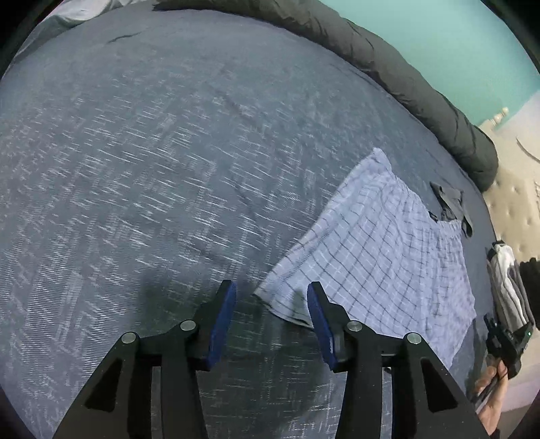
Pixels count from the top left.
From where this photo was taken, how far away is the spot at (98, 259) (millimeters)? Reply in plain English. Estimated at 93 mm.
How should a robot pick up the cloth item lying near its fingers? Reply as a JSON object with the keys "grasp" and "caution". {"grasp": "pinch a raised fold or edge of the cloth between the fingers and lift slowly", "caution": "avoid catching the patterned fabric underneath"}
what depth is the plaid shorts seen at (381, 256) at
(in millimeters) Reply in plain English. Roughly 186 mm.
The bed seen at (152, 162) — depth (millimeters)? Reply in plain English. Maybe 128 mm.
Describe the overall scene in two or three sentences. A two-fingered black gripper reaches in over a wide surface covered in dark grey patterned fabric. A blue-grey checked garment lies on the fabric near the fingers, and a thick dark fabric edge curves across the top. Pale green and whitish areas show at the right.
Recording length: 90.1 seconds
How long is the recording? The recording is 90.1 seconds long.
70 mm: is the spot at (141, 293) farther than that from the camera? Reply YES or NO. YES
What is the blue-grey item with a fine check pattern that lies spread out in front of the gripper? A piece of checked clothing
